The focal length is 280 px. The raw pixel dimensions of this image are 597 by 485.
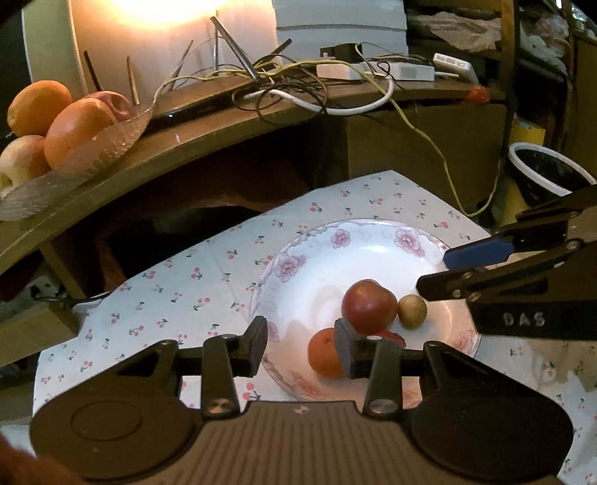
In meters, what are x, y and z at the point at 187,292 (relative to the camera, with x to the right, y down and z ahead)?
(-0.118, 0.035, 0.272)

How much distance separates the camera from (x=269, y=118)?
0.878 ft

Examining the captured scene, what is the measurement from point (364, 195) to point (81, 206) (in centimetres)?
32.4

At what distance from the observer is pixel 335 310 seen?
228mm

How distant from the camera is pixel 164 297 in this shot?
0.890 ft

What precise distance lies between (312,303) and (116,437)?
0.663 ft

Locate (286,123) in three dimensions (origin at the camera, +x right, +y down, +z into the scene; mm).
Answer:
(-16, -147, 276)

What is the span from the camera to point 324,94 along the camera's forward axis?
0.958ft

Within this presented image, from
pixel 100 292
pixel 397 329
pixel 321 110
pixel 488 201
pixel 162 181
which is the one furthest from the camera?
pixel 488 201

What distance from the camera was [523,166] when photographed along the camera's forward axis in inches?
15.49

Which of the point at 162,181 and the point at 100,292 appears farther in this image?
the point at 162,181

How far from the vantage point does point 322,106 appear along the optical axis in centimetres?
27.0

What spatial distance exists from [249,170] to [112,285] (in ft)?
0.826

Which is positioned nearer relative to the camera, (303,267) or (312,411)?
(312,411)

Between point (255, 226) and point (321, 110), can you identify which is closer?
point (321, 110)

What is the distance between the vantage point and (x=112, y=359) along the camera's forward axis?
22.0 cm

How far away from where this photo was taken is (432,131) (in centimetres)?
37.2

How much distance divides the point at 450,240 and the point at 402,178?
0.133m

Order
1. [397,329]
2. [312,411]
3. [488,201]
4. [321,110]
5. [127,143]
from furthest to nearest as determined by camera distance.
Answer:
[488,201]
[321,110]
[127,143]
[397,329]
[312,411]

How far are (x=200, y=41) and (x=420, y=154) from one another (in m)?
0.517

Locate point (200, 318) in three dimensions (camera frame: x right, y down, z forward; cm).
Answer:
(-9.4, 5.6, 24.8)

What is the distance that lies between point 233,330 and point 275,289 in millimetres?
54

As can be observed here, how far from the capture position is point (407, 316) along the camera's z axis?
0.645 feet
